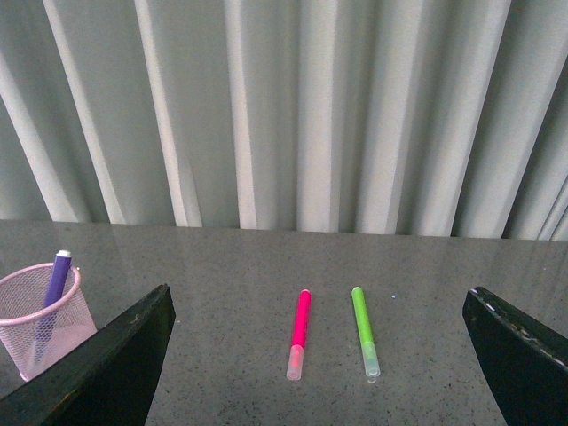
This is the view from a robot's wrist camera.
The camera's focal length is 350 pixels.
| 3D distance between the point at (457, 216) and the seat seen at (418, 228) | Seat not found. |
| depth of the pink pen | 419 mm. |
| Distance (the point at (491, 138), the point at (474, 271)) | 211 mm. |
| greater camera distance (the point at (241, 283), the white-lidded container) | No white-lidded container visible. |
| pixel of the green marker | (364, 339) |
